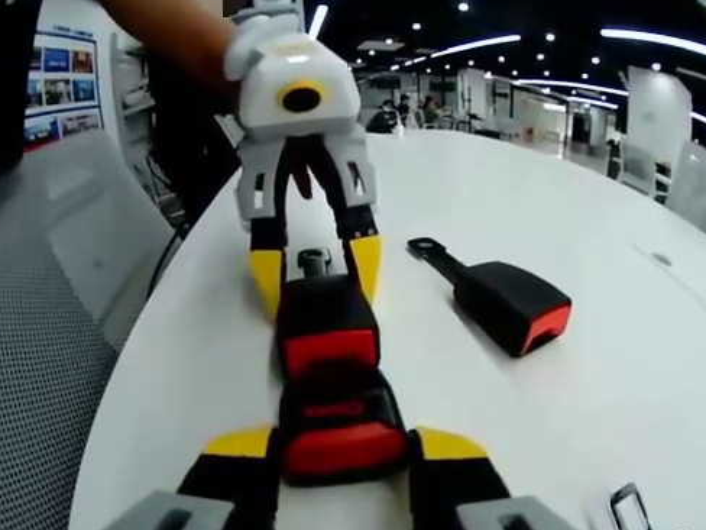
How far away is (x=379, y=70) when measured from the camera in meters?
5.419

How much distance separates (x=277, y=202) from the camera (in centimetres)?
20.0

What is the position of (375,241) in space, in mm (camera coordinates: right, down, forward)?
(15, -16, 198)

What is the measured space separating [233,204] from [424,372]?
0.404 meters

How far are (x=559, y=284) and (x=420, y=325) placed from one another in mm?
142

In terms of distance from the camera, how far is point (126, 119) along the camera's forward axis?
1669 millimetres

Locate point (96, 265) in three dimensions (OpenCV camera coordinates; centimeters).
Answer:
(-22.7, -0.6, 20.1)

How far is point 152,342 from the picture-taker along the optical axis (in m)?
0.177

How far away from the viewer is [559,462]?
9.4 centimetres

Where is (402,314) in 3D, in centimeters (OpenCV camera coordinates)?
(3.3, 3.2, 19.7)

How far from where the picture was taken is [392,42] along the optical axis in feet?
16.197

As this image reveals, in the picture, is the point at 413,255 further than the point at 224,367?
Yes

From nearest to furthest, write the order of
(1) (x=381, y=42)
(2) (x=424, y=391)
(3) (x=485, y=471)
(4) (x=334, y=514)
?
(3) (x=485, y=471) → (4) (x=334, y=514) → (2) (x=424, y=391) → (1) (x=381, y=42)

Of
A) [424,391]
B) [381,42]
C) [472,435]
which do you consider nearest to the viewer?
[472,435]

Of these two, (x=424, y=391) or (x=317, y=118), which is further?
(x=317, y=118)

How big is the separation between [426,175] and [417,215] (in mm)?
228

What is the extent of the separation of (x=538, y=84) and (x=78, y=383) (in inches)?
271.94

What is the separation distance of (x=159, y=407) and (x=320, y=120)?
0.640 feet

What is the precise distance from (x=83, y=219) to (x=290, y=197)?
30.2 cm

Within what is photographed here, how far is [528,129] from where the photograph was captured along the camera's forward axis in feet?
15.457

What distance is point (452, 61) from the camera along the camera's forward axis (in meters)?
4.944

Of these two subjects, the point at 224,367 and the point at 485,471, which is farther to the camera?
the point at 224,367

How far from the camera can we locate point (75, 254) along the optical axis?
0.180 m
